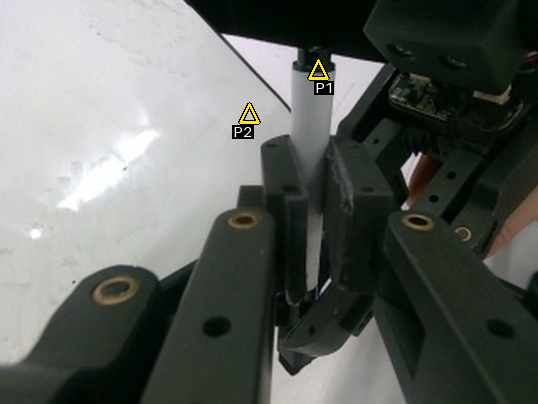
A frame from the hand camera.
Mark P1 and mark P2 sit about 19.0cm from each other.
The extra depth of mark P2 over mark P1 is 18.5cm.
